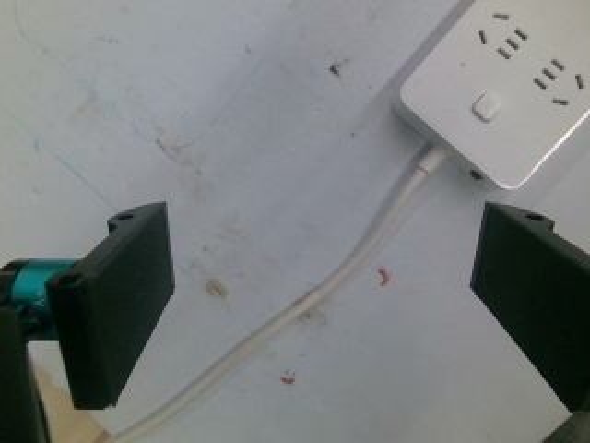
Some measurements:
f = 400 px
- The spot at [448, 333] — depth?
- I'd say 25.8 centimeters.
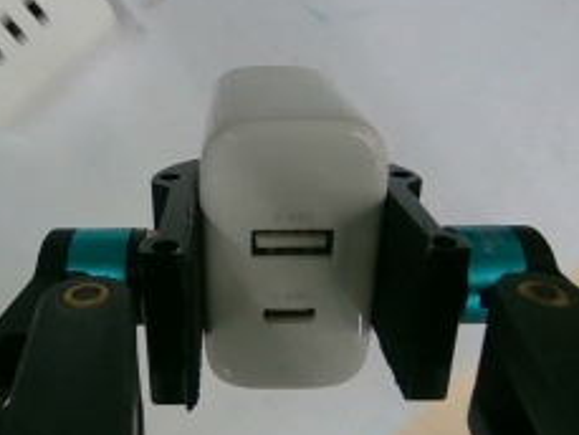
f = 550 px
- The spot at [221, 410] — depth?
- I'd say 31.2 centimeters.
